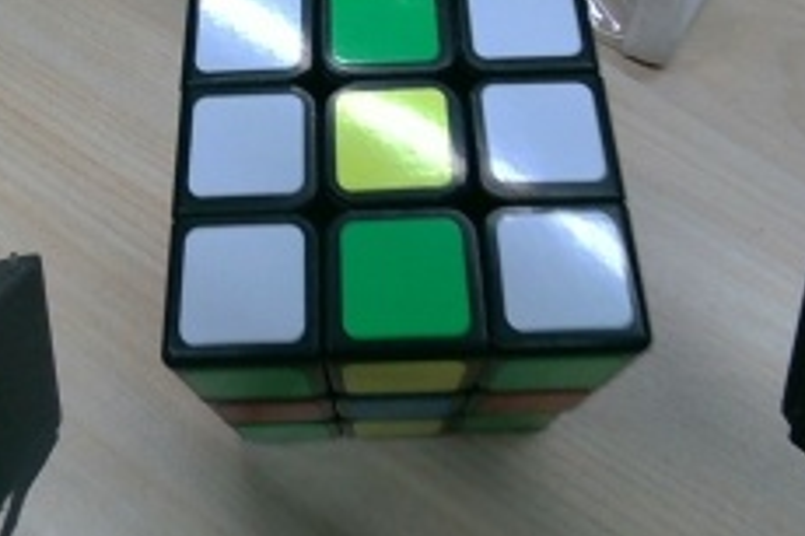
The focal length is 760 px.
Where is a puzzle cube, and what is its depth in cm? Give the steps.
Pixel: (407, 303)
Endpoints: (176, 215), (620, 194)
Size in pixels = sqrt((620 - 176)^2 + (215 - 194)^2) = 444 px
True size ≈ 5.4 cm
Depth = focal length * true size / size in pixels = 760 * 5.4 / 444 = 9.2 cm
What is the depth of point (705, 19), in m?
0.174
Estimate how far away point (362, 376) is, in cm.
9.3
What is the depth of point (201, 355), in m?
0.087
